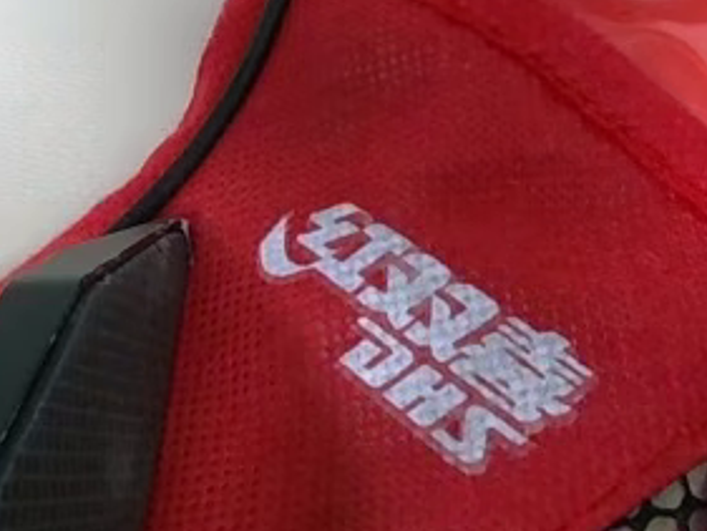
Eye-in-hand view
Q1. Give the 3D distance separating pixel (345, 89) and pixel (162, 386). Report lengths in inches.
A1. Estimated: 1.5 inches.

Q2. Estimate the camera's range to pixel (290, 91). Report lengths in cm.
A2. Roughly 11.0 centimeters.

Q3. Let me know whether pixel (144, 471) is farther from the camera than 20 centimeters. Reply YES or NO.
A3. NO.

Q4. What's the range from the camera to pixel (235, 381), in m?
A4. Roughly 0.095 meters.

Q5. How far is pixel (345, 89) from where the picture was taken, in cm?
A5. Estimated at 10.8 centimeters.

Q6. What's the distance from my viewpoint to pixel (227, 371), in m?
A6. Its depth is about 0.096 meters.

